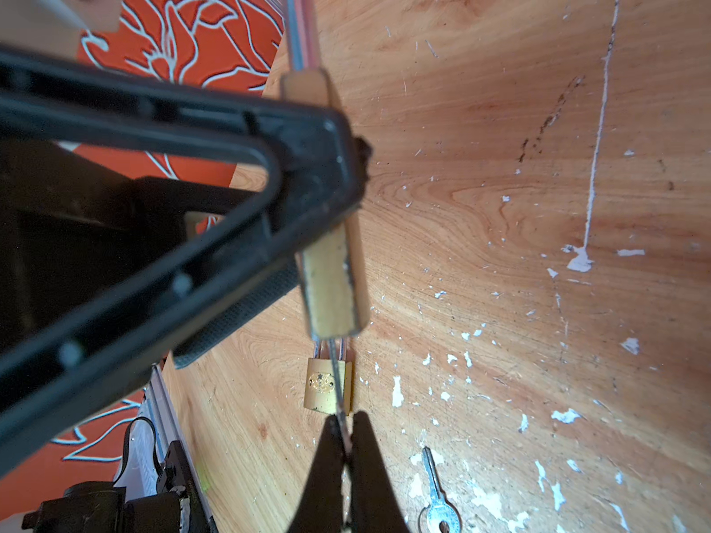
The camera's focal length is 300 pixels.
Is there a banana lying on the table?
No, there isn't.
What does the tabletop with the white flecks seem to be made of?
It seems to be made of wood, or something with a wood-grain finish.
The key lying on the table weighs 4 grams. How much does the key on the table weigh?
The key weighs 4 grams.
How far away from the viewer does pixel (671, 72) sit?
Roughly 0.161 m from the viewpoint.
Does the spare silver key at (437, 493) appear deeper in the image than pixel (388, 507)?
Yes
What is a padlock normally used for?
It is normally used to keep something locked shut, such as a gate or a locker.
